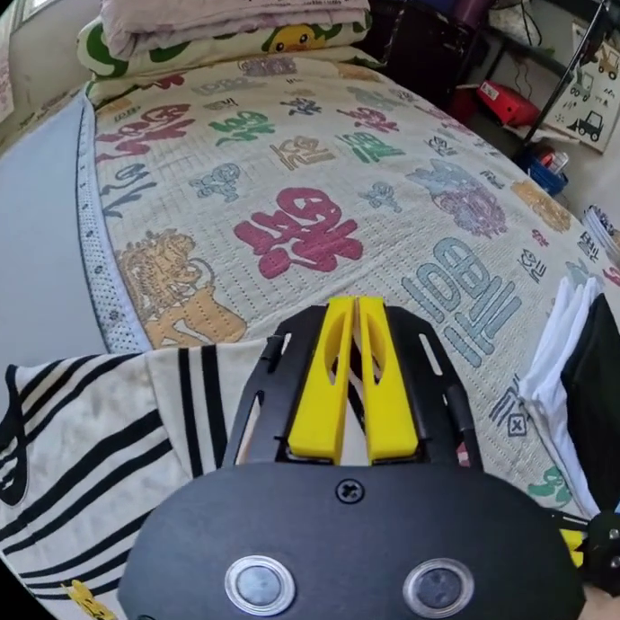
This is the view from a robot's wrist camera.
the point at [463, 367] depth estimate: 25 cm
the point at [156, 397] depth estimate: 20 cm
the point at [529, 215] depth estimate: 41 cm
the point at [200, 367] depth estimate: 23 cm
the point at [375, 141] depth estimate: 43 cm
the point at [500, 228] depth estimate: 37 cm
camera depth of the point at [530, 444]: 21 cm
